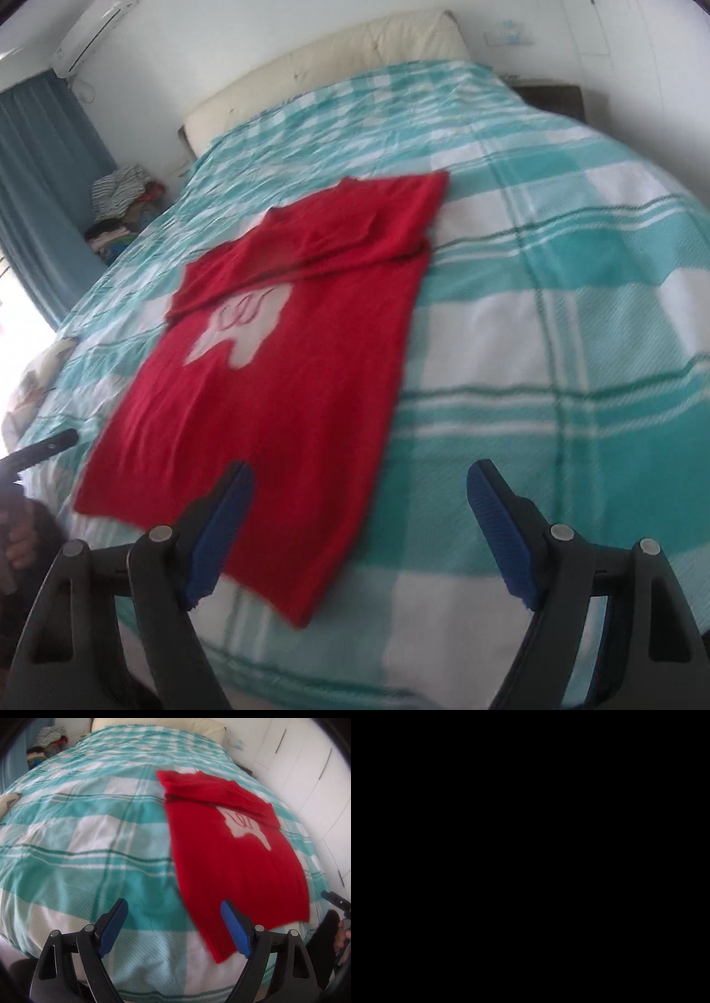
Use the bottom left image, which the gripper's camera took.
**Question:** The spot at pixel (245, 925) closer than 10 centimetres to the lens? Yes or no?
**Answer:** yes

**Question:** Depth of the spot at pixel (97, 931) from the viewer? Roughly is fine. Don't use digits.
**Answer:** six centimetres

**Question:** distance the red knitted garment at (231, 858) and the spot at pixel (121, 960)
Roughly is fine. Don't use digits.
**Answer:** nineteen centimetres

